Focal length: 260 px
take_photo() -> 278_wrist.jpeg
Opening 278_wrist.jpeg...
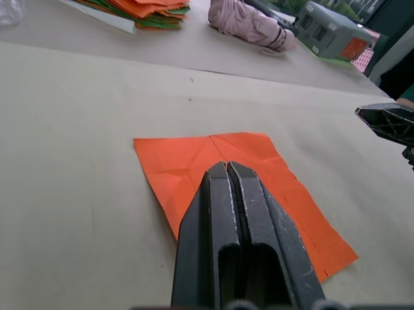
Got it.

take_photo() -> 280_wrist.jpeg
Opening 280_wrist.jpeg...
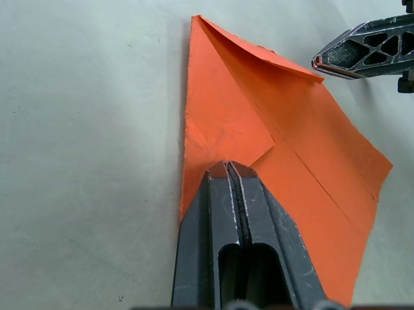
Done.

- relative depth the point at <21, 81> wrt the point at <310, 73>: -0.067 m
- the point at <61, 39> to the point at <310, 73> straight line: 0.125 m
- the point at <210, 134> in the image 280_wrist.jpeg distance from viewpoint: 0.103 m
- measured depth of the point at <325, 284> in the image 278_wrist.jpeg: 0.180 m
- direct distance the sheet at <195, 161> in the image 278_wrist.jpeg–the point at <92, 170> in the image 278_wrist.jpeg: 0.079 m
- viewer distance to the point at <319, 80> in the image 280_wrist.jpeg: 0.156 m
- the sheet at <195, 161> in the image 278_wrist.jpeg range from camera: 0.211 m
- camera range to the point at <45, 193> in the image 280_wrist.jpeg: 0.072 m
